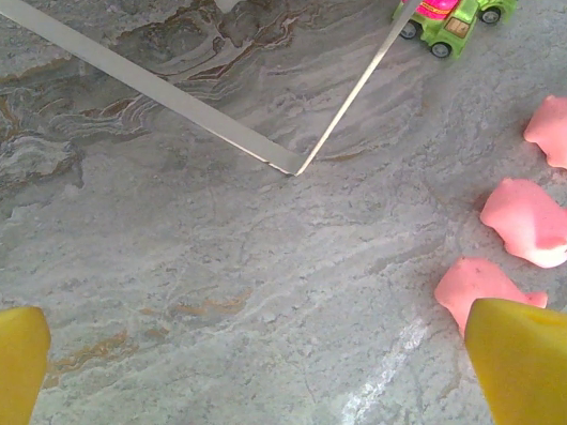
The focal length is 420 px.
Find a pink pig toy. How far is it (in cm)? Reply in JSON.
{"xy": [555, 127], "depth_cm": 22.6}
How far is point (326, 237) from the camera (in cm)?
20.1
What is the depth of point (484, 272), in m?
0.181
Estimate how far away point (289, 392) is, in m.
0.174
